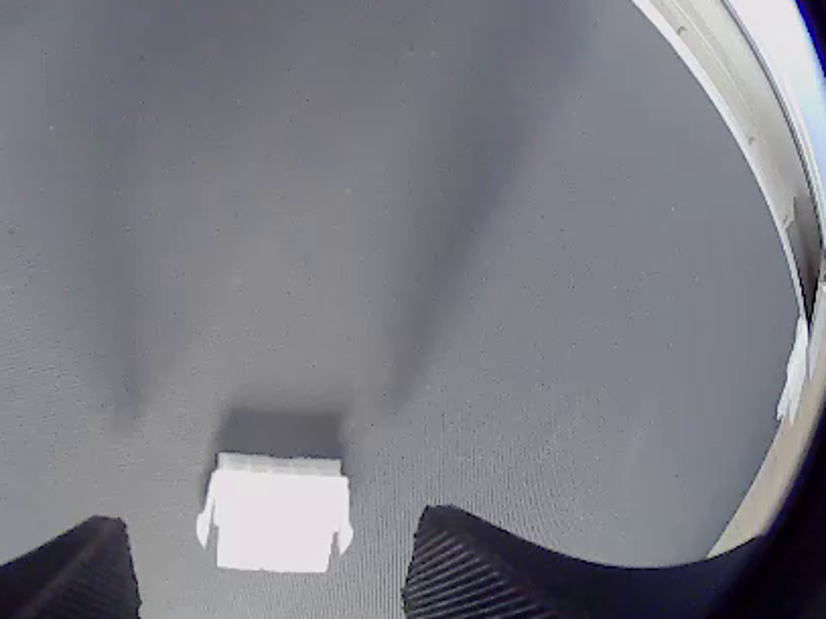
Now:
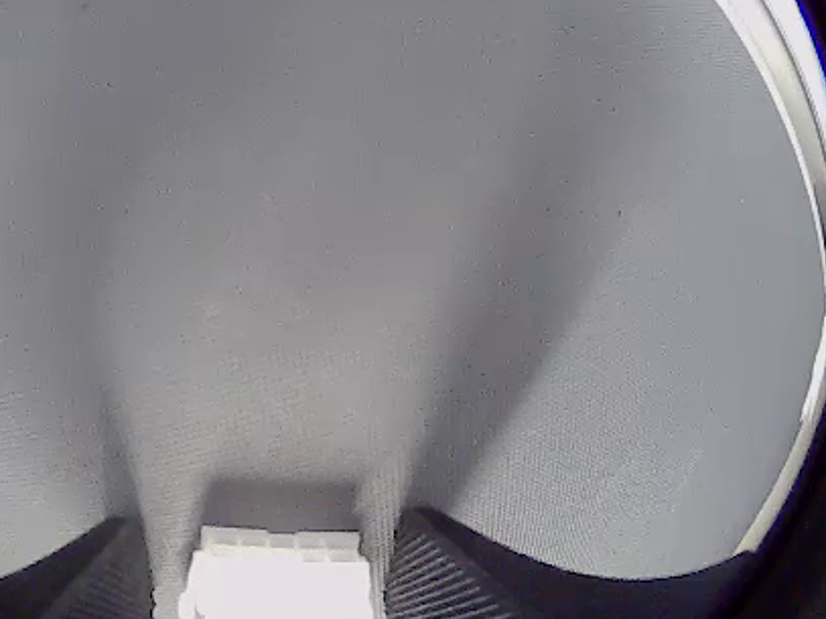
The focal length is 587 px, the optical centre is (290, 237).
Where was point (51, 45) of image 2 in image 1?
[111, 77]
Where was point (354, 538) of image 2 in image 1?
[337, 463]
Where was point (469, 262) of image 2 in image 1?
[423, 248]
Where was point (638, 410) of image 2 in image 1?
[576, 377]
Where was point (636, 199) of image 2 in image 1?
[565, 203]
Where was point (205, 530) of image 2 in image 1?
[222, 456]
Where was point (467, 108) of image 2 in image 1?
[423, 133]
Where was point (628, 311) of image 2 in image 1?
[559, 292]
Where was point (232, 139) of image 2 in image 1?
[250, 154]
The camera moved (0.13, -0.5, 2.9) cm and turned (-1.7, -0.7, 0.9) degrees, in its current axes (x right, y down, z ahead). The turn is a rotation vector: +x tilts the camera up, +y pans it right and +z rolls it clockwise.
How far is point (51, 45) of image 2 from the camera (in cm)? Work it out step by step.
Same point in image 1: (111, 77)
Lens distortion: too large to triangulate
Depth by eye ~ 7.2 cm
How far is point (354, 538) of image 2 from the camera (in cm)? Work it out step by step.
Same point in image 1: (337, 463)
Lens distortion: too large to triangulate
Depth by eye ~ 7.6 cm
